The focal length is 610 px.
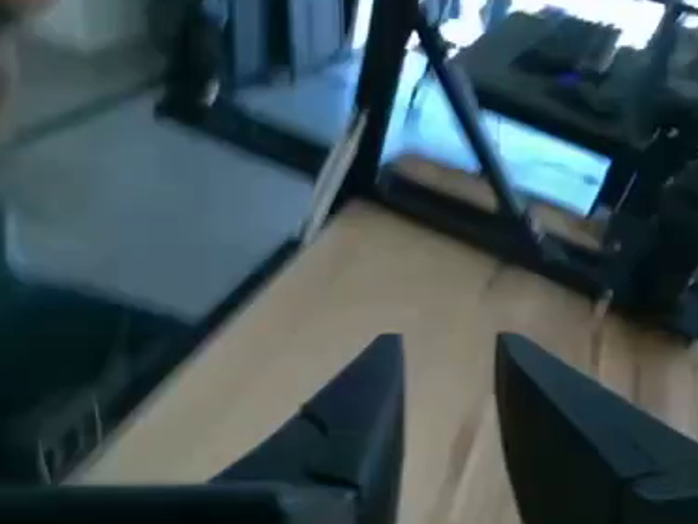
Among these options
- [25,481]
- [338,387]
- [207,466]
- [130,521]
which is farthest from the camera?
[207,466]

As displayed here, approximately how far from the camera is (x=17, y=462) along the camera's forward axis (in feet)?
1.250

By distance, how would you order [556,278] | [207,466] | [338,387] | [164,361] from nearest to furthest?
[338,387] < [207,466] < [164,361] < [556,278]

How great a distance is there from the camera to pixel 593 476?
0.064m

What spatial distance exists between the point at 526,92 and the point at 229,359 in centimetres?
69.4

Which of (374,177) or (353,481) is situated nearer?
(353,481)

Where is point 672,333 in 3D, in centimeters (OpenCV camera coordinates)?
(34.7, 7.7, 62.5)

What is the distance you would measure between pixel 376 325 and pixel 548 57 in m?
0.706

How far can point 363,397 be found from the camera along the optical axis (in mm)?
77

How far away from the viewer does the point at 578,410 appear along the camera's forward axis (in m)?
0.072

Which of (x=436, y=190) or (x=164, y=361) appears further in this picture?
(x=436, y=190)

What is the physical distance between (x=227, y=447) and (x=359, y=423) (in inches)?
15.41

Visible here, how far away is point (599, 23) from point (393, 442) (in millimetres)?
1378

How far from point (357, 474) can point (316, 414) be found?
14mm

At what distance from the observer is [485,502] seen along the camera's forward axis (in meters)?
0.435

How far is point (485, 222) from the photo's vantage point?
0.709 metres

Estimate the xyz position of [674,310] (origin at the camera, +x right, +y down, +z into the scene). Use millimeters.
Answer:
(352, 53, 629)

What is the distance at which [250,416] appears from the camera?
1.509ft

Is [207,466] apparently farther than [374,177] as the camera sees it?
No

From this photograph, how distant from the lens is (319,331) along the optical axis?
544 millimetres

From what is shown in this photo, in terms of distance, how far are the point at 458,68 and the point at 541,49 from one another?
51.5 centimetres

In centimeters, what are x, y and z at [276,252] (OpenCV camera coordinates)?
(-7.1, -1.0, 61.9)

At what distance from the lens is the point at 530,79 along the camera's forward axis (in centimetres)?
99.8
